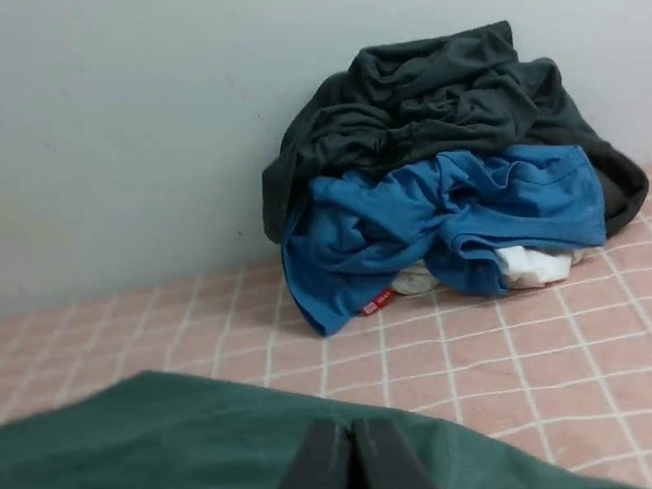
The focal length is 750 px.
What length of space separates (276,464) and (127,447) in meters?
0.12

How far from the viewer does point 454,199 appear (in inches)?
24.21

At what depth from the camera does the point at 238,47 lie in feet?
2.31

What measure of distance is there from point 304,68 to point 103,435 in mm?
373

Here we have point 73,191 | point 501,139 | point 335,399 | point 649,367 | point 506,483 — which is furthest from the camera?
point 73,191

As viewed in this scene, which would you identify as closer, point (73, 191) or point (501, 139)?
point (501, 139)

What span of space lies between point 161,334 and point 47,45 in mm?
287

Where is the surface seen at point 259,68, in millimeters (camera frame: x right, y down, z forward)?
(-62, -165, 713)

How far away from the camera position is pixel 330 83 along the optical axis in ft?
2.25

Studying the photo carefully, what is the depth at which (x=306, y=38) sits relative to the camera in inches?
27.47

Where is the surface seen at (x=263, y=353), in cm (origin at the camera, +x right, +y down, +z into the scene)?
(-5.3, 9.2, 63.0)

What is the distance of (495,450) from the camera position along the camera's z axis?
0.45 meters

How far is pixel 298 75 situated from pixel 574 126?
0.25 metres

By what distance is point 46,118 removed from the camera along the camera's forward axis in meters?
0.74

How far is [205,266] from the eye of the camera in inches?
32.21

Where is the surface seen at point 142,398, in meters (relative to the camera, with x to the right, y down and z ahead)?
(-0.146, 0.122, 0.591)

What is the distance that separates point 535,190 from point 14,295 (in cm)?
58.0

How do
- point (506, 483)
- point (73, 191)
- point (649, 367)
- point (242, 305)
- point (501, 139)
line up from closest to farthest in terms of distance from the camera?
1. point (506, 483)
2. point (649, 367)
3. point (501, 139)
4. point (242, 305)
5. point (73, 191)

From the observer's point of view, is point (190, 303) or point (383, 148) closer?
point (383, 148)

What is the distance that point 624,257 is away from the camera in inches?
24.21

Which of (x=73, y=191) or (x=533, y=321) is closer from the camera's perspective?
(x=533, y=321)

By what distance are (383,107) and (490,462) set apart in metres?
0.33

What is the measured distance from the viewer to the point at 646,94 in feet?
2.34
